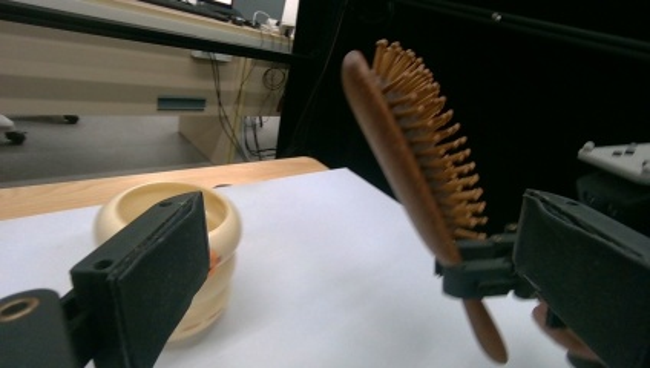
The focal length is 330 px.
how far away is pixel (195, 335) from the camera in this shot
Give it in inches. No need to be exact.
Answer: 11
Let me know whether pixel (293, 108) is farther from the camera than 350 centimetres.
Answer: no
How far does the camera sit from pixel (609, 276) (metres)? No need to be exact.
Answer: 0.06
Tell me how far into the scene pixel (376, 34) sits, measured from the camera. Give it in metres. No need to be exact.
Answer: 1.43
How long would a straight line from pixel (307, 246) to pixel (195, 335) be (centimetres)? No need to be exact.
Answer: 18
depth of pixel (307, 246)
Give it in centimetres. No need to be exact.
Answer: 42
